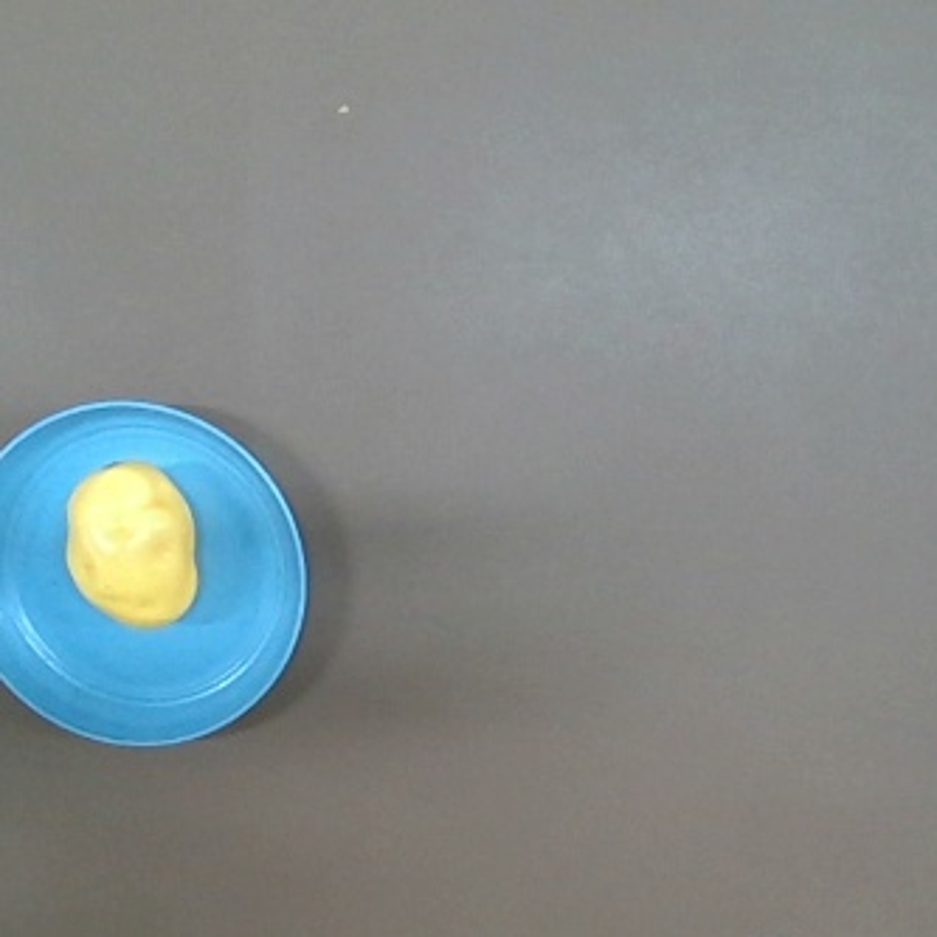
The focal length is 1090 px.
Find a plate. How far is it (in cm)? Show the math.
Pixel: (122, 687)
Edge pixels: (132, 403), (132, 744)
Size in pixels = 744 - 403 = 341 px
Actual size: about 19.4 cm
Distance from the camera = focal length * actual size / size in pixels = 1090 * 19.4 / 341 = 62.0 cm
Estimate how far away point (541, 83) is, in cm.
57.7
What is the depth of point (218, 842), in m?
0.656
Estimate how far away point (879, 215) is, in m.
0.586
